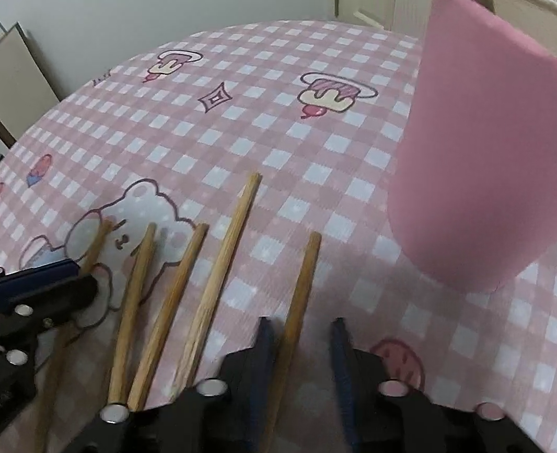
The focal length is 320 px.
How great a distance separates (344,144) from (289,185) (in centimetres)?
4.1

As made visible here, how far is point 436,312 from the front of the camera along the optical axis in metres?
0.12

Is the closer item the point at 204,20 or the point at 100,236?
the point at 100,236

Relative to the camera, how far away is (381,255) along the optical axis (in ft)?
0.45

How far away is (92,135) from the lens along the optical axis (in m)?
0.21

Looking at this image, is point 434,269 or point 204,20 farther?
point 204,20

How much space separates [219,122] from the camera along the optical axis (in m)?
0.19

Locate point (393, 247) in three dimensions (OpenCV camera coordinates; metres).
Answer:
(0.051, 0.009, 0.137)

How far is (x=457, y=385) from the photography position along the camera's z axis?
102mm

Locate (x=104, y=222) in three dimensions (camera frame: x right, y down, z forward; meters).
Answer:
(-0.098, -0.004, 0.164)

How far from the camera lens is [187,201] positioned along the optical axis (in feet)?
0.54

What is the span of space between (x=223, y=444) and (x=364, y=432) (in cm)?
3.3

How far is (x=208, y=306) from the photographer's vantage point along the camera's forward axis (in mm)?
132

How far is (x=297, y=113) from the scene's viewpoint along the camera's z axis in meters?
0.19

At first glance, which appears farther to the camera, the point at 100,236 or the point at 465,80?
the point at 100,236

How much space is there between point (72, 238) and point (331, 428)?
167 mm

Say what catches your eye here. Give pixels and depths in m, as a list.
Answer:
- cup (523, 142): 0.057 m

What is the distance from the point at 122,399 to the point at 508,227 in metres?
0.16
